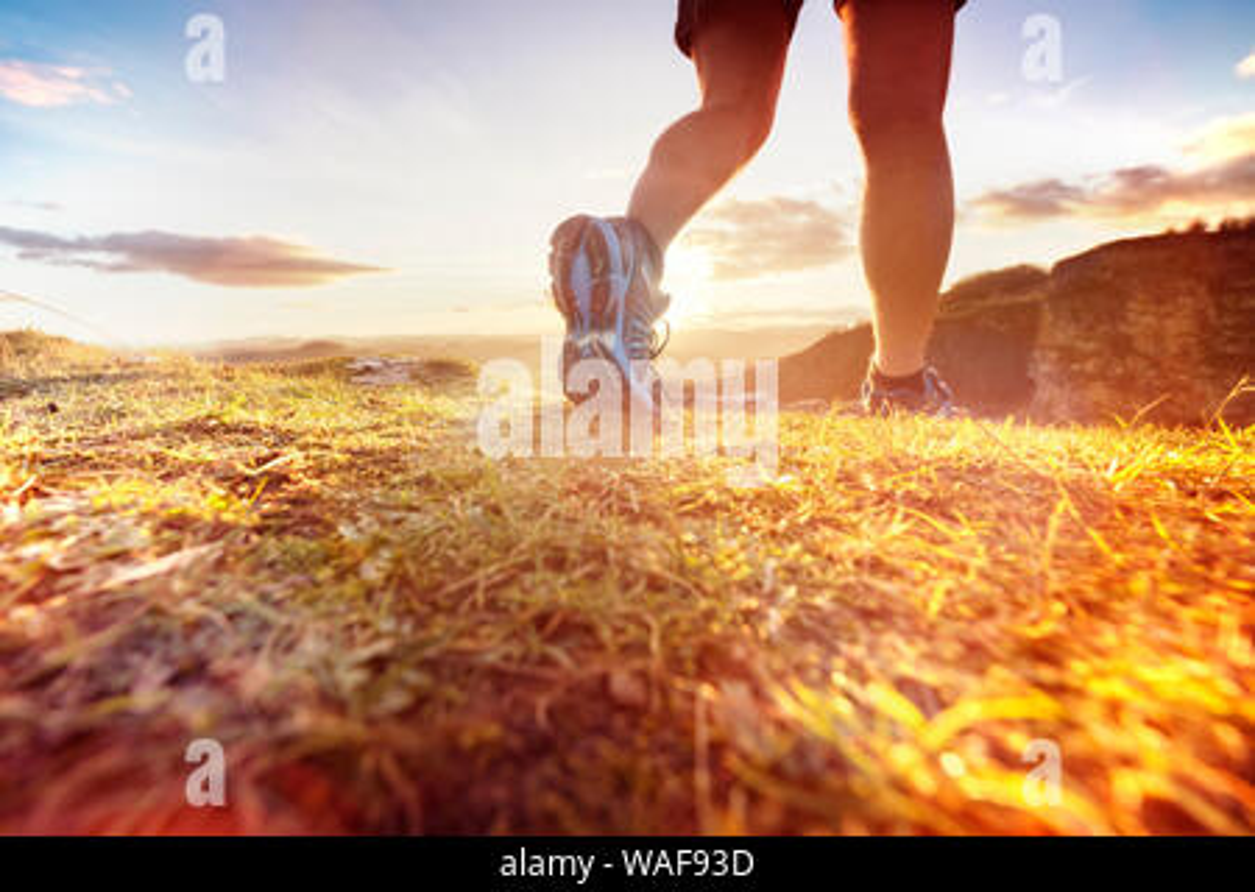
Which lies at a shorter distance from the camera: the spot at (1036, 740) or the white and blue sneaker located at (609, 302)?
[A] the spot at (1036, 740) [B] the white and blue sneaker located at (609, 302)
A

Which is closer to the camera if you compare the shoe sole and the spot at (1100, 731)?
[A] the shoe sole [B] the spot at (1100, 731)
B

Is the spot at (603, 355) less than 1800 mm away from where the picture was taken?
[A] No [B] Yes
B

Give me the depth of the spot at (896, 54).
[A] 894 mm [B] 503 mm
A

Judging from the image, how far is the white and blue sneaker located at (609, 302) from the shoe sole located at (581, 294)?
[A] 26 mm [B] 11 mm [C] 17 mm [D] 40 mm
D

